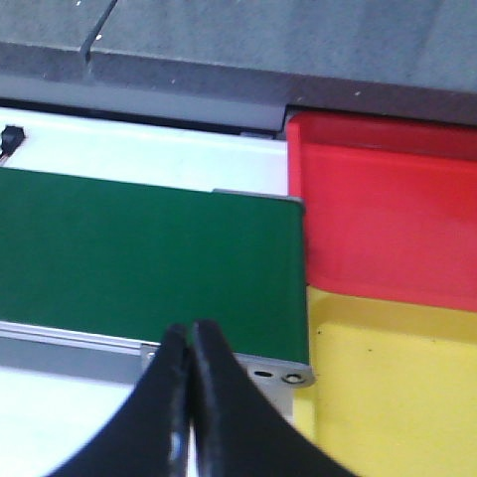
[request] Looking through the gripper camera, what's the vertical distance between the gripper's aim line and the yellow tray located at [407, 399] (centimetres)? Leave out the unit. Use signs: + is up.
[reply] -18.2
[request] What distance along the pointing axis separates the jaws from the yellow tray located at [407, 399] (centimetres)? Leave out the unit.
[reply] 20.7
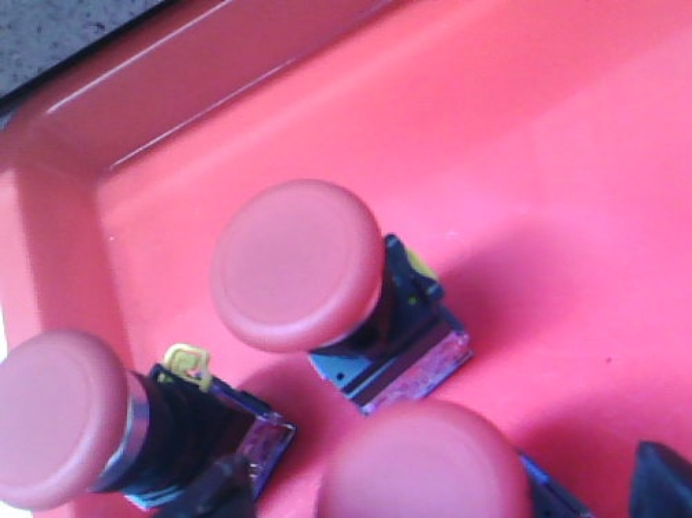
[request] Looking through the gripper camera, what's the vertical distance between the gripper's aim line and the red tray located at [637, 187] (centimetres)? Leave out the unit. Count up as positive.
[reply] 3.4
[request] What distance along the pointing axis separates the jaws from the red tray located at [637, 187] (centimetres)? Leave out the unit.
[reply] 11.1
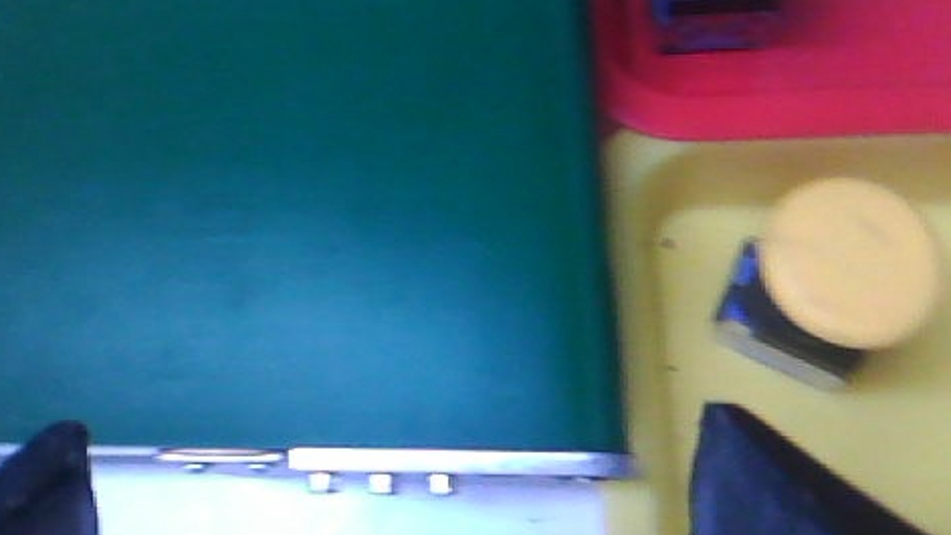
[request] Looking through the gripper camera, what's the vertical distance between the gripper's aim line and the red tray located at [911, 15] (centimetres)? Leave out the unit. Count up as positive.
[reply] 2.1
[request] What distance along the pointing axis separates the jaws from the yellow button located at [849, 253] (centimetres)? Leave out the unit.
[reply] 10.6
